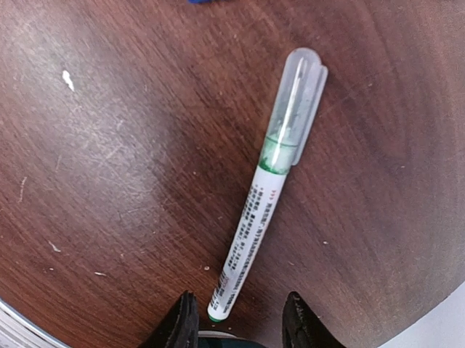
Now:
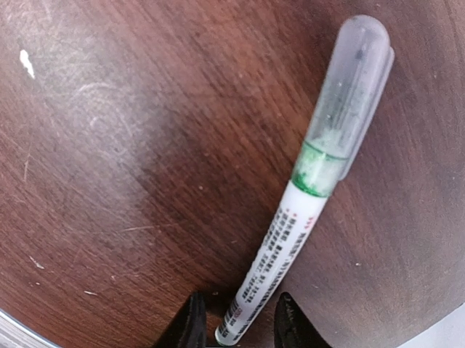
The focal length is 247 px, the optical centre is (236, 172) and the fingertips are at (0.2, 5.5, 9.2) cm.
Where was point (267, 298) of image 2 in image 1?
[248, 265]
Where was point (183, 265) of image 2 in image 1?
[180, 240]
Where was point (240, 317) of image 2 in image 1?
[227, 286]
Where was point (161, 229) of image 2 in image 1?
[164, 207]
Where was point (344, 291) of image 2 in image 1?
[317, 269]
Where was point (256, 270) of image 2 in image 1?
[237, 238]
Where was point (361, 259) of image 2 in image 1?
[327, 237]
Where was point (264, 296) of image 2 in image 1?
[245, 262]
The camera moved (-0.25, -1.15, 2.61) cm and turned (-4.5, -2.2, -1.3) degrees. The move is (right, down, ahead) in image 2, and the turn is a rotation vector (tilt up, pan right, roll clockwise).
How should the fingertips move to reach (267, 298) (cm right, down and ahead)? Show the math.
In image 1: (248, 265)
Lens distortion: too large to triangulate
Estimated depth ~ 7.9 cm
Right of the camera ~ 1.1 cm
Down from the camera ~ 4.5 cm
Offset = (right, down, depth) - fingertips = (1.1, 4.5, 7.9) - (0.2, 5.5, 9.2) = (0.9, -1.0, -1.3) cm
Between the fingers? maybe
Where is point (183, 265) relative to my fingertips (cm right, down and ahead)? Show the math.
In image 1: (180, 240)
Lens distortion: small
Corrected for the turn = (180, 240) rotated by (4.5, 2.2, 1.3) degrees = (190, 218)
Parallax in y = 218 - 265 = -47 px
Pixels from centre = 218 - 172 = 46 px
Depth = (focal length * move down - pixels from centre * move ahead) / parallax = (247 * (-1.15) - 46 * 2.61) / (-47) = (-284.05 - 120.06) / (-47) = -404.11 / (-47) = 8.6 cm
Right of the camera ~ -2.0 cm
Down from the camera ~ 3.5 cm
Offset = (right, down, depth) - fingertips = (-2.0, 3.5, 8.6) - (0.2, 5.5, 9.2) = (-2.2, -2.0, -0.6) cm
Between the fingers? no
